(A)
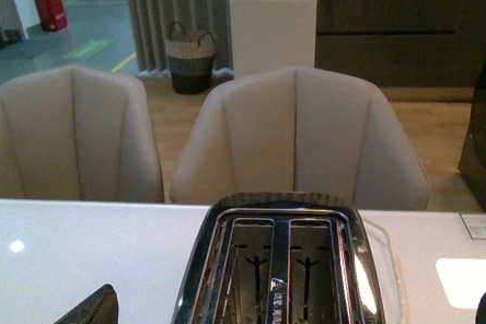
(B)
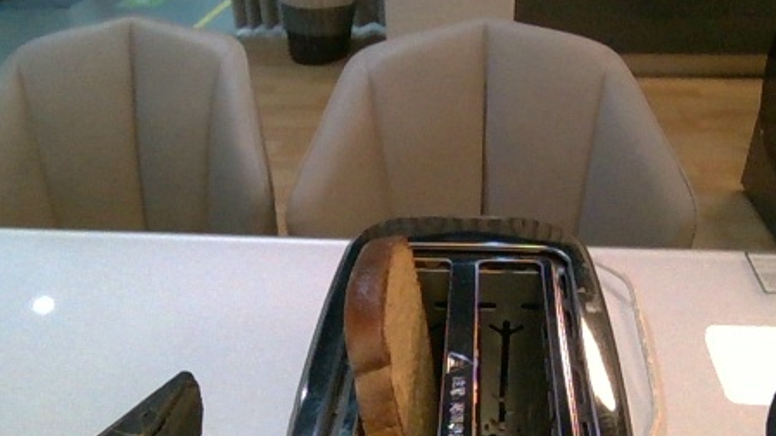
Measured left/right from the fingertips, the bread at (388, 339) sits 0.026 m to the left.
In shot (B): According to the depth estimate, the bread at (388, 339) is 0.309 m from the camera.
